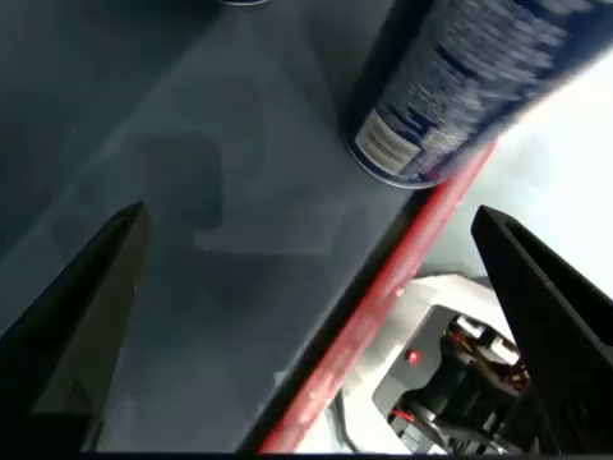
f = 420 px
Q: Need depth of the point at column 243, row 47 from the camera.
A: approximately 22.1 centimeters
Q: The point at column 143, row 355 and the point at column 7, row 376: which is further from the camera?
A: the point at column 143, row 355
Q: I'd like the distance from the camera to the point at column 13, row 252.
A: approximately 19.0 centimeters
